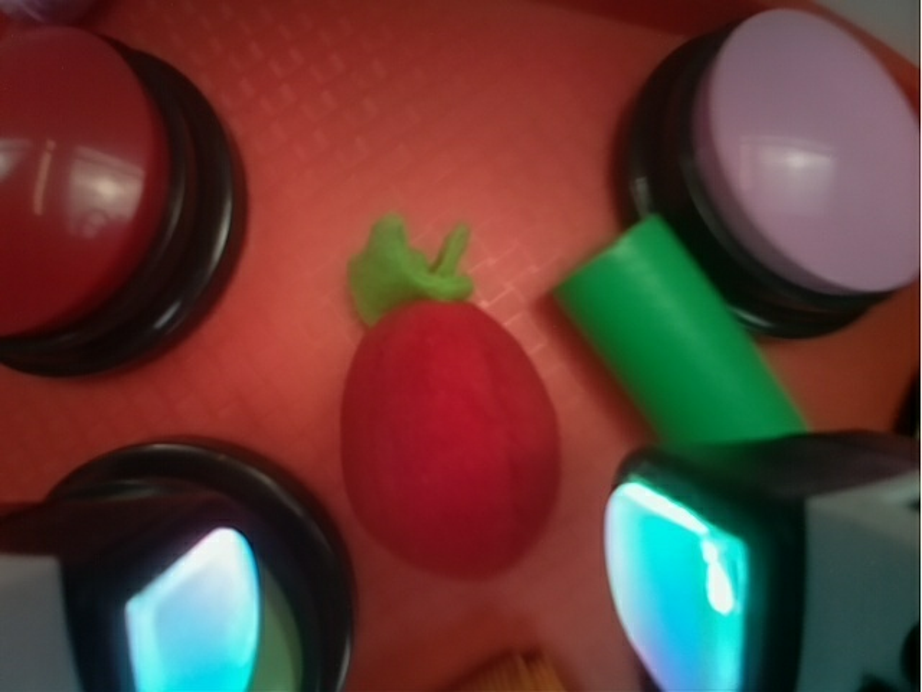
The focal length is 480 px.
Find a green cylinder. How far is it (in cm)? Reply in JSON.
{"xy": [670, 348], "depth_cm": 9.9}
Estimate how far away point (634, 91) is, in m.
0.130
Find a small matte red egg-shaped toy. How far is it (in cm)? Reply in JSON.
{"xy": [450, 440], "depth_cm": 7.7}
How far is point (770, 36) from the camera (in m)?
0.099
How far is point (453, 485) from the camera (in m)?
0.078
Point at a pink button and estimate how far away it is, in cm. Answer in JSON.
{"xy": [814, 160], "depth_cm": 9.6}
